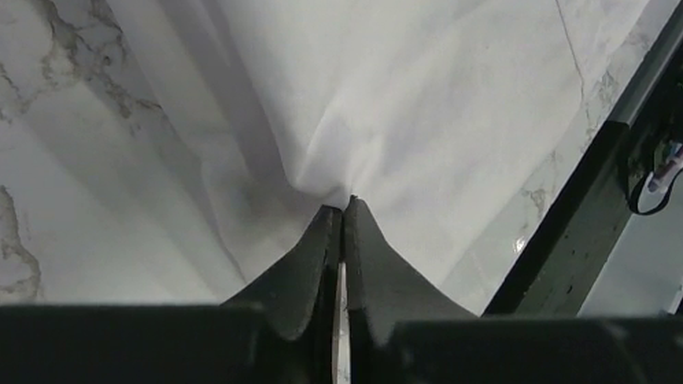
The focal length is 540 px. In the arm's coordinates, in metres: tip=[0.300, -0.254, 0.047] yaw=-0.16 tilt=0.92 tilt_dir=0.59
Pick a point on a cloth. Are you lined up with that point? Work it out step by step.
Cloth: at (372, 6)
Spot straight below the gripper: (297, 191)
Offset right in the image ≈ 0.025 m
Offset up in the image ≈ 0.054 m
Image right, in the arm's axes = (cos(yaw), sin(yaw)) = (cos(-0.16), sin(-0.16)) = (0.987, -0.159)
Image up, in the arm's axes = (-sin(yaw), cos(yaw)) = (0.159, 0.987)
Move = offset right * image right + offset up * image up = 0.025 * (0.987, -0.159) + 0.054 * (0.159, 0.987) = (0.033, 0.049) m
New position = tip + move = (0.300, -0.254) + (0.033, 0.049) = (0.333, -0.205) m
Length of the move = sqrt(0.033^2 + 0.049^2) = 0.059 m
Lined up (within 0.02 m)? 0.059 >= 0.02, so no
